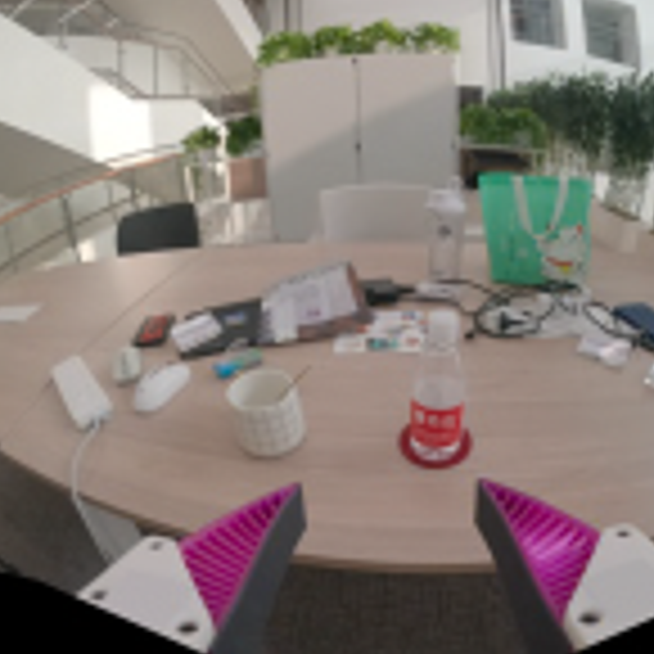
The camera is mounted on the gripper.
Is the point at (272,200) less than 1 m away from where the picture was taken? Reply YES or NO.
Answer: NO
Estimate the extra distance from the camera to the point at (164,78) compared with the point at (317,151).
Answer: 1.57 m
Looking at this photo, what's the depth of the point at (182,403)?
Answer: 0.56 m
Which is further off, the point at (516,142) or the point at (327,466)?
Answer: The point at (516,142)
Camera distance of the point at (615,182)?
Answer: 2.94 m
Roughly how far is the point at (164,78) from the point at (327,466) in the actual scene?
Answer: 5.95 m
